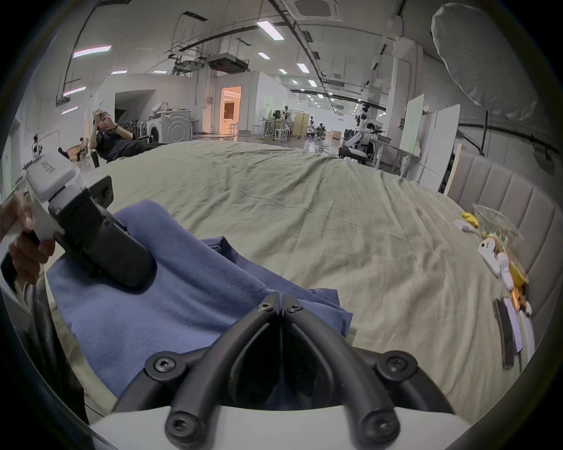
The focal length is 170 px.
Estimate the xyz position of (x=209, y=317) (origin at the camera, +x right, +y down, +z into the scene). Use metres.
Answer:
(-0.061, 0.078, 0.119)

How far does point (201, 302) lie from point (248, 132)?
7.36 metres

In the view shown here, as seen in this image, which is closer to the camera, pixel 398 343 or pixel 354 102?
pixel 398 343

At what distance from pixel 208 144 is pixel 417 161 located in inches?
157.39

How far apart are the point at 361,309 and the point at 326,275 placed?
5.4 cm

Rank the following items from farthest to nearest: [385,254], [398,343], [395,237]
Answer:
[395,237]
[385,254]
[398,343]

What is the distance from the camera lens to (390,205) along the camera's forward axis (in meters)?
0.38

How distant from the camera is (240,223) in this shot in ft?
0.76

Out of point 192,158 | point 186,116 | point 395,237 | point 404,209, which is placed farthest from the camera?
point 186,116

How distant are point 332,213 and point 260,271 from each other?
191mm

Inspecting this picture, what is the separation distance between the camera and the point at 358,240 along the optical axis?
0.773 ft

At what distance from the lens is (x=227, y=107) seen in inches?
236.12

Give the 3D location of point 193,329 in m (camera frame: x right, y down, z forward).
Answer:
(-0.074, 0.088, 0.110)

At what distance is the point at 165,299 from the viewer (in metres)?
0.12

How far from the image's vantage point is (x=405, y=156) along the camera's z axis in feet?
10.18

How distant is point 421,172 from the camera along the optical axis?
246.5cm

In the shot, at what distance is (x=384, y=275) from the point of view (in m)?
0.18

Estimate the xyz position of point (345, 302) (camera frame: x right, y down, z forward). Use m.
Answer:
(0.064, 0.078, 0.148)

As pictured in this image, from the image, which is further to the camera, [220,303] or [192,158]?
[192,158]

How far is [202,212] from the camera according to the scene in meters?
0.24

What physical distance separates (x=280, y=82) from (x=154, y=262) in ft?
27.86

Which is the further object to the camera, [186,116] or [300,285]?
[186,116]
